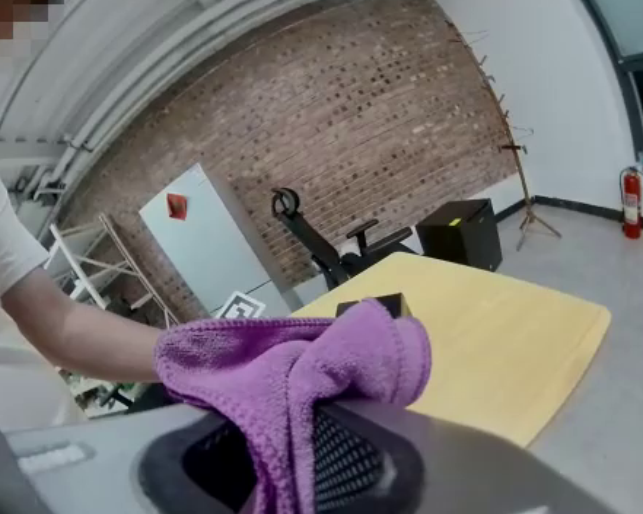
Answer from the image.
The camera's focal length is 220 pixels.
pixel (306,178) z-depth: 1.7 metres
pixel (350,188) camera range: 1.8 metres
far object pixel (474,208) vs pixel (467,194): Pixel (467,194)
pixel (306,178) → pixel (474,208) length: 1.2 metres
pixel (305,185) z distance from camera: 1.7 metres
